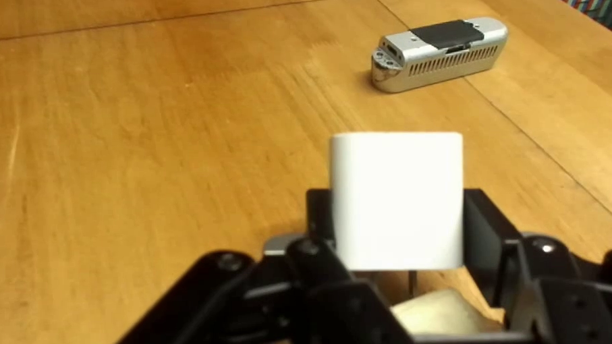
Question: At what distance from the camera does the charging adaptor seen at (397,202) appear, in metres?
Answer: It's about 0.149 m away.

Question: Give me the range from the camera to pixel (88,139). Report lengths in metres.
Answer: It's about 0.231 m away.

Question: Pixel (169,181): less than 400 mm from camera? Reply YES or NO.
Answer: YES

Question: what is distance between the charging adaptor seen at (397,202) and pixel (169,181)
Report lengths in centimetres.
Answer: Looks like 10.8 cm.

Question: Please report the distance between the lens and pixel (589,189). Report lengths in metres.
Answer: Close to 0.229 m.

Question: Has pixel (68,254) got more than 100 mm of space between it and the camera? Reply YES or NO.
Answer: YES

